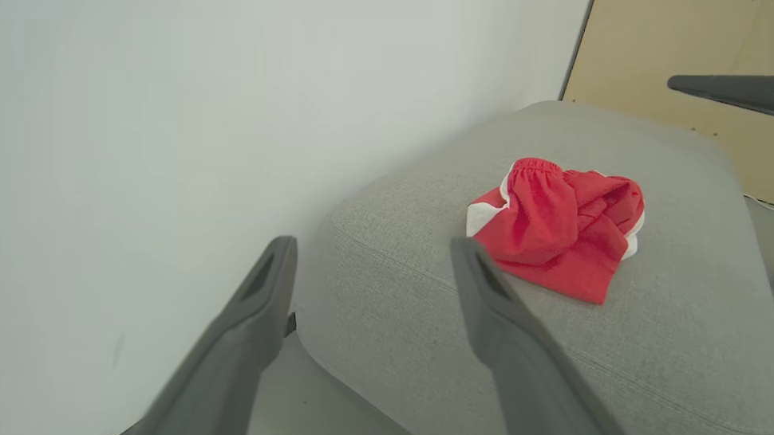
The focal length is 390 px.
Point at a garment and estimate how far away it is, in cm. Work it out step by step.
Location: (557, 222)
Endpoints: (538, 284), (566, 171)
Span in the image = sqrt((566 - 538)^2 + (284 - 171)^2) = 116 px
True span ≈ 11.9 cm
Depth = focal length * true span / span in the image = 390 * 11.9 / 116 = 40.0 cm
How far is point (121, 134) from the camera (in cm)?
37.8
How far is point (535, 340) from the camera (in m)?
0.072
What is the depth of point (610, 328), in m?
0.360
